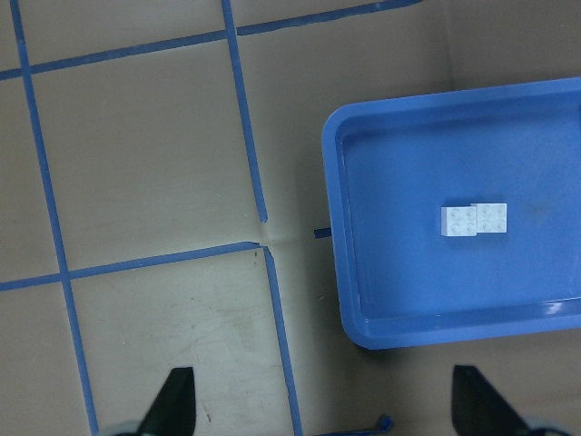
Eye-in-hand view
the block at pixel 458,220 left-right relation to gripper - right
Hand cam up/down from the tool axis for the block at pixel 458,220 - up
the block at pixel 458,220 depth - 0.46m
